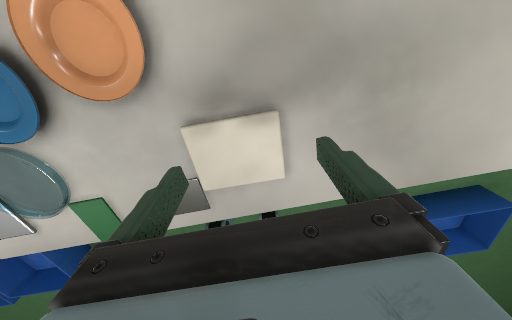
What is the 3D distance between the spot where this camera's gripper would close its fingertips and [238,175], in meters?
0.082

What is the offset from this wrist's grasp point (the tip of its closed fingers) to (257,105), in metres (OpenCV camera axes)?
(0.007, -0.061, 0.047)

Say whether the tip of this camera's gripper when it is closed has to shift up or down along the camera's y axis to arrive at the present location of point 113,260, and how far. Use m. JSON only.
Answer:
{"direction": "down", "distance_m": 0.032}

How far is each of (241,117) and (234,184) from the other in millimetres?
88

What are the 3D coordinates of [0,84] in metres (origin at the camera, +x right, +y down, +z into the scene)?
(-0.242, -0.072, 0.175)

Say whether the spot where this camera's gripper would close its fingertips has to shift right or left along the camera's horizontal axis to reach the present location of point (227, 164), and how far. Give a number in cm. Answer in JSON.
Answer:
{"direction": "left", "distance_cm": 2.9}

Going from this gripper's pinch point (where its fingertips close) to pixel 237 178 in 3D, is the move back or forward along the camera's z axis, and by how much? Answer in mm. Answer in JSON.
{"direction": "forward", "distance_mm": 80}

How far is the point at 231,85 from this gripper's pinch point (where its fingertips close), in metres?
0.088

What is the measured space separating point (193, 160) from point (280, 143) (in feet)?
0.342

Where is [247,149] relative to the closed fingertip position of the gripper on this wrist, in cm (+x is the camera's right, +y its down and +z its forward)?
(-0.4, -1.4, 6.1)

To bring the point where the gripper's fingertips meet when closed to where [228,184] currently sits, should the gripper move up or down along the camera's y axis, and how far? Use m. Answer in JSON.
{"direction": "down", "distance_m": 0.029}

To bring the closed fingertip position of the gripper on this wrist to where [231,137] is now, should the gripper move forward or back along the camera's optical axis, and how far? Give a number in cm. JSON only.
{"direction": "forward", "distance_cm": 5.3}

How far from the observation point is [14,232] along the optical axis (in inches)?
10.49

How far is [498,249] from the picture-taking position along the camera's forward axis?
1735mm

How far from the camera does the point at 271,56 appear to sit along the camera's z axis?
0.582 feet

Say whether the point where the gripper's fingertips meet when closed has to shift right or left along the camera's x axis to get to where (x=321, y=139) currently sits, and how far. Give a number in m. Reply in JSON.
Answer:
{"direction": "right", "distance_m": 0.055}

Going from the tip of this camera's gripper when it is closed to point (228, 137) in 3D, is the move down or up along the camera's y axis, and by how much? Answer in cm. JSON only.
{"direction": "up", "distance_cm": 2.7}

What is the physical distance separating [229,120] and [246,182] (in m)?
0.083

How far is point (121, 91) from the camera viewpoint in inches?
6.89

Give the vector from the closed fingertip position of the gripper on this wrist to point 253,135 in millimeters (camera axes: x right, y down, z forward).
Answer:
(3, -29, 53)
